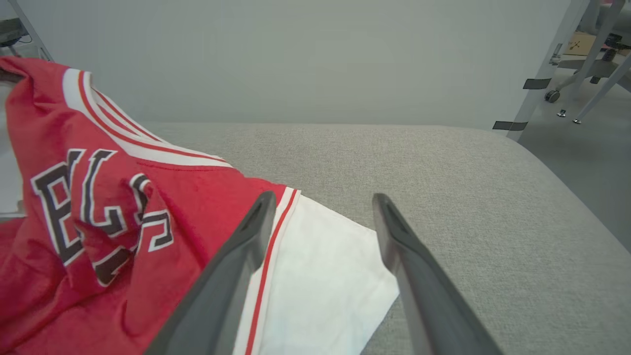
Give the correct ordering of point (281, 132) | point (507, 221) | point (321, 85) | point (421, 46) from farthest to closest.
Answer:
point (321, 85)
point (421, 46)
point (281, 132)
point (507, 221)

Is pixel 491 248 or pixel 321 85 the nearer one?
pixel 491 248

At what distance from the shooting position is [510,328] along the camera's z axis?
15.7cm

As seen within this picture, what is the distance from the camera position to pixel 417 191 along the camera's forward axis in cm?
26.0

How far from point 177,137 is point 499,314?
42.6 centimetres

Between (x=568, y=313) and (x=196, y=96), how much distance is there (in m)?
0.735

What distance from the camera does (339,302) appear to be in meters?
0.173

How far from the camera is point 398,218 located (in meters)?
0.090

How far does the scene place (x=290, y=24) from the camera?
468 millimetres

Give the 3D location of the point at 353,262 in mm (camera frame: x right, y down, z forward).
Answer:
(32, 69, 196)

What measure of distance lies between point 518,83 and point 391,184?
41.5 centimetres

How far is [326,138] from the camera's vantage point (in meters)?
0.358

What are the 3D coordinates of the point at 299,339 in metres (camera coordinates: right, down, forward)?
(-0.010, 0.107, 0.156)

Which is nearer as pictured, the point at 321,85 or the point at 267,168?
the point at 267,168

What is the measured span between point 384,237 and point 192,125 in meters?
0.410

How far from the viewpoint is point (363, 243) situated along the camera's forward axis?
208 mm

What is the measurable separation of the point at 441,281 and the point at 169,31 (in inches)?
26.57

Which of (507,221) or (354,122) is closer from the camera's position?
(507,221)

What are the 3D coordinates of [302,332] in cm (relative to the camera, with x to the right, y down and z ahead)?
(-0.8, 10.4, 16.0)

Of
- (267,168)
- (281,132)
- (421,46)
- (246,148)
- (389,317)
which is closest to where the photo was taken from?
(389,317)

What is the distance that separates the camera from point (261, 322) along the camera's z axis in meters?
0.164

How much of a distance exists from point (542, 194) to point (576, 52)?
1847 mm

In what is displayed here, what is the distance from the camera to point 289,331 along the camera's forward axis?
160 millimetres
